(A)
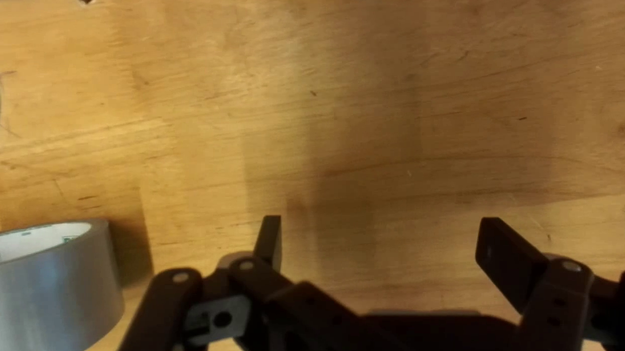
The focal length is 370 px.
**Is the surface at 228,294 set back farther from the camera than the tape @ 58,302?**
no

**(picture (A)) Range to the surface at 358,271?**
About 20.8 centimetres from the camera.

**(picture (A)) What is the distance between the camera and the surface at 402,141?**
Approximately 19.3 centimetres.

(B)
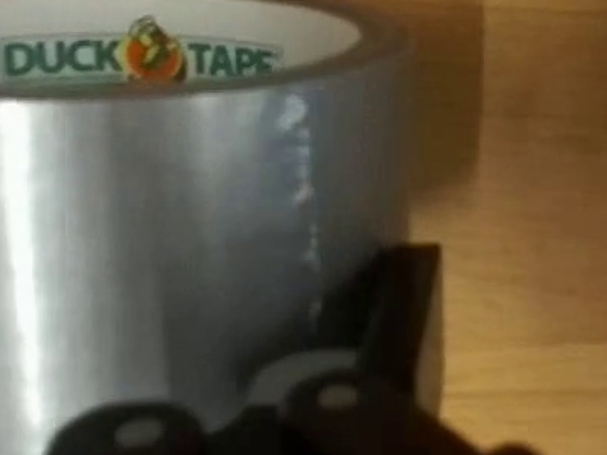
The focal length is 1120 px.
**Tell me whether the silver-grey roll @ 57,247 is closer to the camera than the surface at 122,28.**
yes

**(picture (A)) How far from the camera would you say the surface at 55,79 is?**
Depth: 20.4 centimetres.

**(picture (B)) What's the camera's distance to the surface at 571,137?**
20.5 centimetres or so.

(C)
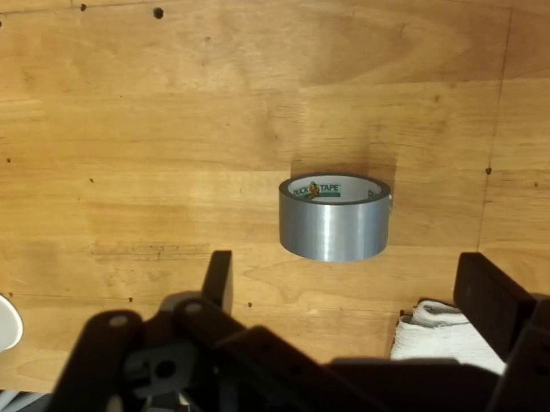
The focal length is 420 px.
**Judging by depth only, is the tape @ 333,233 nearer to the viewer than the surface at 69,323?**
yes

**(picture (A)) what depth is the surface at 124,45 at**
The camera is 19.8 centimetres from the surface at 124,45.

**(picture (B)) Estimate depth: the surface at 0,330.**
That's 14.2 centimetres.

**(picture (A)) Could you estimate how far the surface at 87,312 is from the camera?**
Looks like 17.9 centimetres.

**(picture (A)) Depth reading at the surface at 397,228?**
Depth: 20.2 centimetres.

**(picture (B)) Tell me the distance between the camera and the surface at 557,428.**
Depth: 22.8 centimetres.

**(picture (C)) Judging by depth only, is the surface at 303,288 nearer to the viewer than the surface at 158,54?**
no

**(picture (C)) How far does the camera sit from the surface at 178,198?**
It's about 43.0 centimetres away.

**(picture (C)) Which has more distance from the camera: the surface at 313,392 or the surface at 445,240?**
My answer is the surface at 445,240.

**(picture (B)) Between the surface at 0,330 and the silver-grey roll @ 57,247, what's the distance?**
Roughly 1.2 centimetres.

